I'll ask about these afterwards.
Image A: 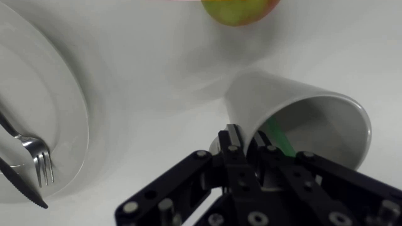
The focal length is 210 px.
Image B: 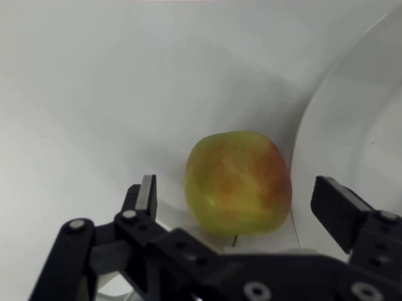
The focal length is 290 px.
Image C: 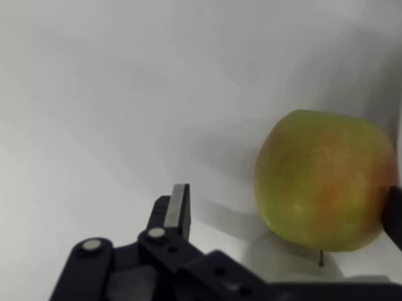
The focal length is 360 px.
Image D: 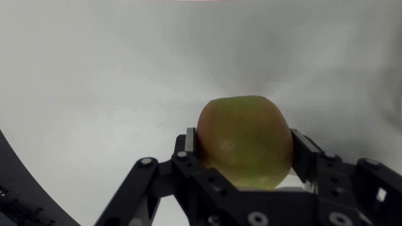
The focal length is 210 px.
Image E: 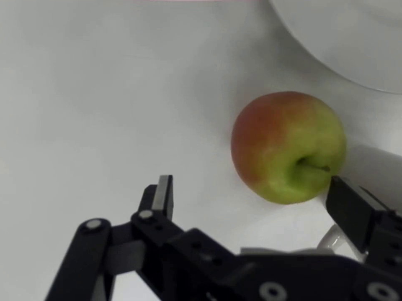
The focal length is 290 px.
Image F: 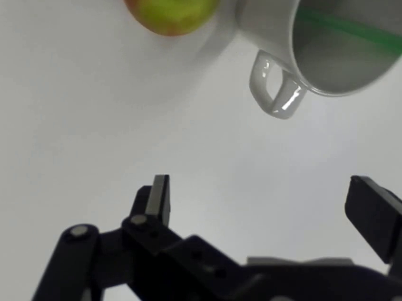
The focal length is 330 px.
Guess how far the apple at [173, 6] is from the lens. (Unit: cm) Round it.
about 19 cm

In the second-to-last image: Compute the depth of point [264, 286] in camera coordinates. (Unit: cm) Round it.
about 7 cm

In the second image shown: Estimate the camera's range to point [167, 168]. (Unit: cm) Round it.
about 24 cm

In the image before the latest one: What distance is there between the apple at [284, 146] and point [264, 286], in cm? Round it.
about 9 cm

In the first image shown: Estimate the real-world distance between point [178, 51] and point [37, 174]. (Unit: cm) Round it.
about 23 cm

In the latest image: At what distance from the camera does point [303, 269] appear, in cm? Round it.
about 9 cm

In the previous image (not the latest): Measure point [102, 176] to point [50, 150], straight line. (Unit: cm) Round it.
about 4 cm

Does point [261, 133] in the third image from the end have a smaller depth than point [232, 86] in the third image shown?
yes

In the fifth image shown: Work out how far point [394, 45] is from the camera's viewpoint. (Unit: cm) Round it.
about 19 cm

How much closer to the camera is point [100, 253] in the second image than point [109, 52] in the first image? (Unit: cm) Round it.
13 cm

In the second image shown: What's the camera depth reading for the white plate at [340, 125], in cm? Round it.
about 20 cm

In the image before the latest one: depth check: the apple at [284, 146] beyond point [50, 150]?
no

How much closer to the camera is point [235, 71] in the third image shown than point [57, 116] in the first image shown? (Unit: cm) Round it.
4 cm

